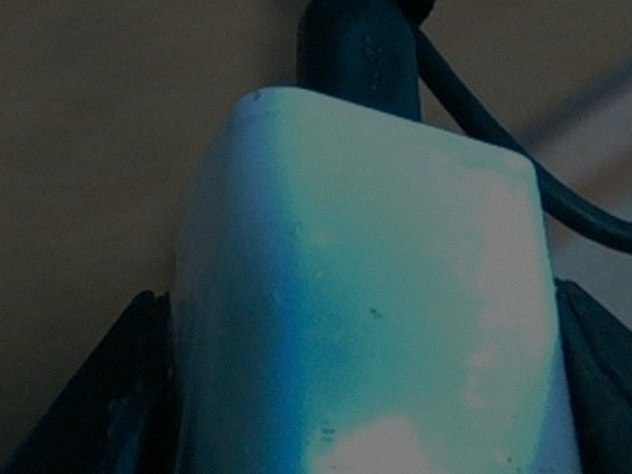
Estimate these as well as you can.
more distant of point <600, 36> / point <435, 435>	Point <600, 36>.
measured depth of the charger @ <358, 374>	7.9 cm.
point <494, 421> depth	8.1 cm.
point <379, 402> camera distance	7.9 cm.
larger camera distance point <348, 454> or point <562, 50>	Point <562, 50>.
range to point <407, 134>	9.3 cm.
